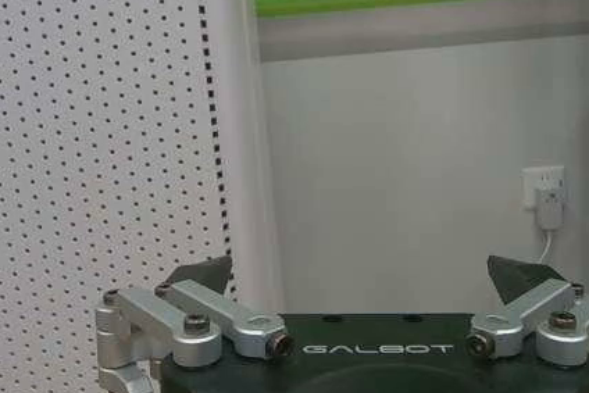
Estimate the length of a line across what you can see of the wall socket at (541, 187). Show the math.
Actual size ≈ 8.2 cm
Edge pixels: (523, 187), (564, 187)
Apparent size = 564 - 523 = 41 px
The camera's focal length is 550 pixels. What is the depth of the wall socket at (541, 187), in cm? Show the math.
Distance from the camera = focal length × actual size / apparent size = 550 × 8.2 / 41 = 110.0 cm
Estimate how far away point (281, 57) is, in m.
1.064
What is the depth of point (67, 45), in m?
0.537
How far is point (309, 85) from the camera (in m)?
1.073
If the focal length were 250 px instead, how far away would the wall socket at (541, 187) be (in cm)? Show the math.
Distance from the camera = focal length × actual size / apparent size = 250 × 8.2 / 41 = 50.0 cm
